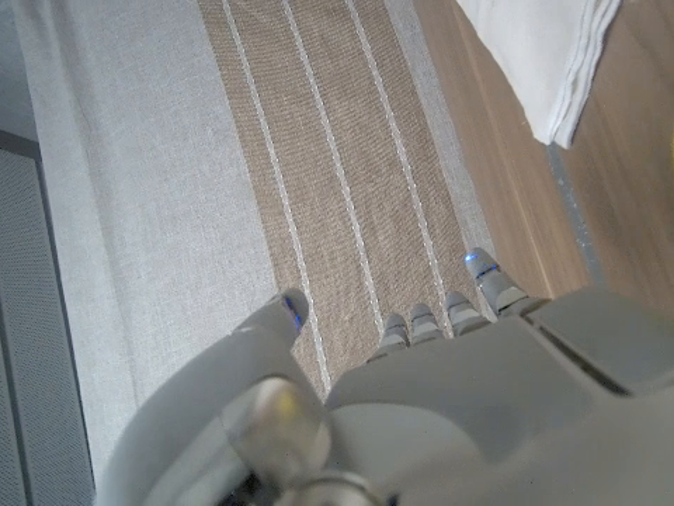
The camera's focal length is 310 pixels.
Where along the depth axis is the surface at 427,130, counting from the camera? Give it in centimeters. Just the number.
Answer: 51.4
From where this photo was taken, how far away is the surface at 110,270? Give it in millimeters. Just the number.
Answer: 664
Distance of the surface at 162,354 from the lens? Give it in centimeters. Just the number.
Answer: 61.5
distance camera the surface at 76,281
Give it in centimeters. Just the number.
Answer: 68.6
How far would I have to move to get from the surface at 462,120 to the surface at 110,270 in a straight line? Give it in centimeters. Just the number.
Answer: 69.8
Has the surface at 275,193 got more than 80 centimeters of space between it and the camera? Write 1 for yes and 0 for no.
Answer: 0
